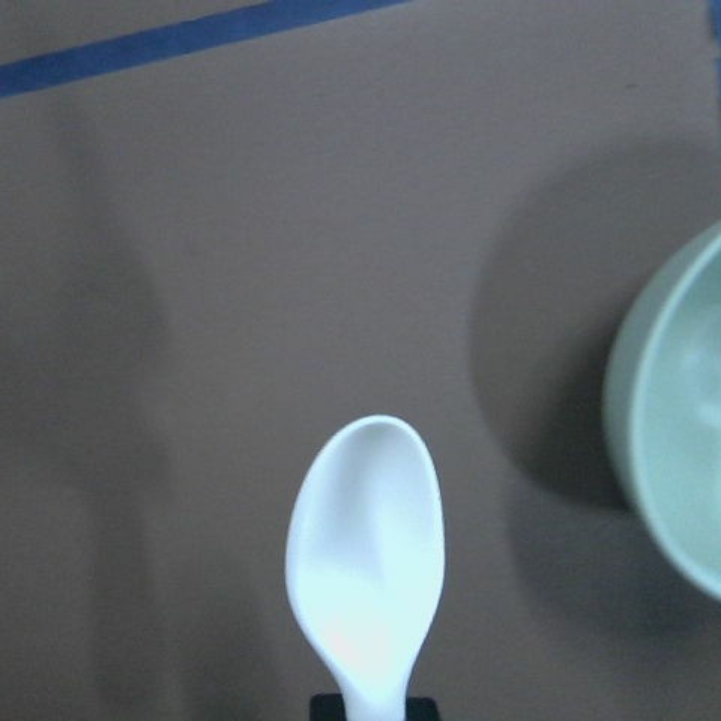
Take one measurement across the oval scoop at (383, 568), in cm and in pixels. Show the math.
Real span: about 3.5 cm
Edges: (286, 568), (443, 568)
Apparent span = 443 - 286 = 157 px
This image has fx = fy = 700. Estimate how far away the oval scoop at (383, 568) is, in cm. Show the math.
Distance = focal length * real span / apparent span = 700 * 3.5 / 157 = 15.6 cm
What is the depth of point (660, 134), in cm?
24.9
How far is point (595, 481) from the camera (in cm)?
26.3
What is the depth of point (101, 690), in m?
0.252
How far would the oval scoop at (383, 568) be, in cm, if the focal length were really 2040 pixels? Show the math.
Distance = focal length * real span / apparent span = 2040 * 3.5 / 157 = 45.5 cm
